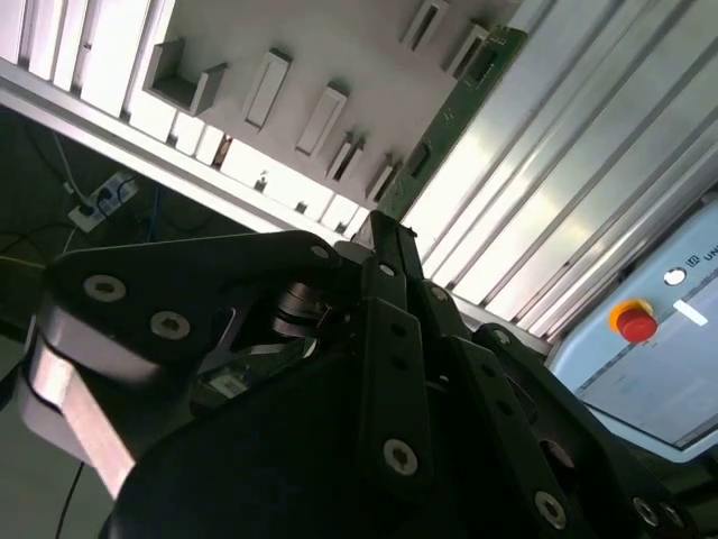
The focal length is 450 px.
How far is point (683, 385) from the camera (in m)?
0.438
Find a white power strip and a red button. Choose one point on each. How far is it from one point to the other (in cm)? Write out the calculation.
White power strip: at (123, 188), depth ≈ 127.3 cm
Red button: at (636, 325), depth ≈ 37.6 cm
Offset across the image ≈ 95.2 cm
Depth offset = 127.3 − 37.6 = 89.7 cm
Distance = √(offset across the image² + depth offset²) = √(95.2² + 89.7²) = 130.8 cm
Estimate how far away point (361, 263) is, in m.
0.132
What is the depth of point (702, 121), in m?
0.339
